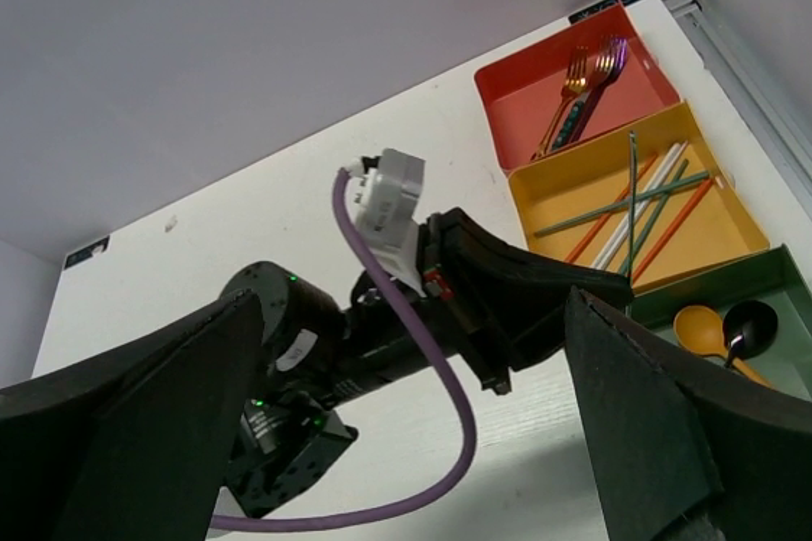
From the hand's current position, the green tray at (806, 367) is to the right.
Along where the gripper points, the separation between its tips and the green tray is 12.9 cm.
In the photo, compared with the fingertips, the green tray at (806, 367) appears lower.
